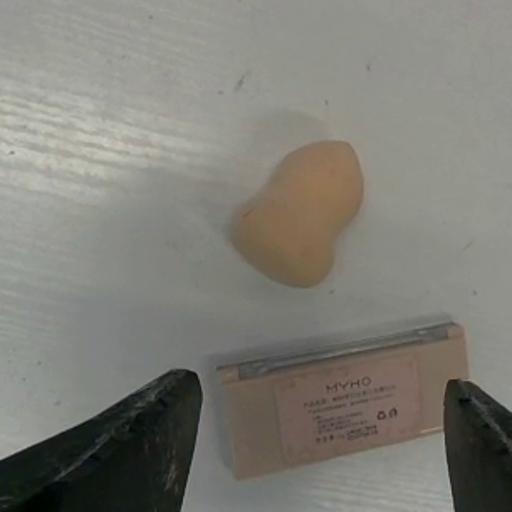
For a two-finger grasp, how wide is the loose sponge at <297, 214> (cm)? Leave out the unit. 3.4
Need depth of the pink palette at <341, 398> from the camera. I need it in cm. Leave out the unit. 26.8
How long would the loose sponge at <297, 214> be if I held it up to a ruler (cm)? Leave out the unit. 5.5
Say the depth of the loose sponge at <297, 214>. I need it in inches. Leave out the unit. 9.1
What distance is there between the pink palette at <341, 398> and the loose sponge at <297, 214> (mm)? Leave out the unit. 80
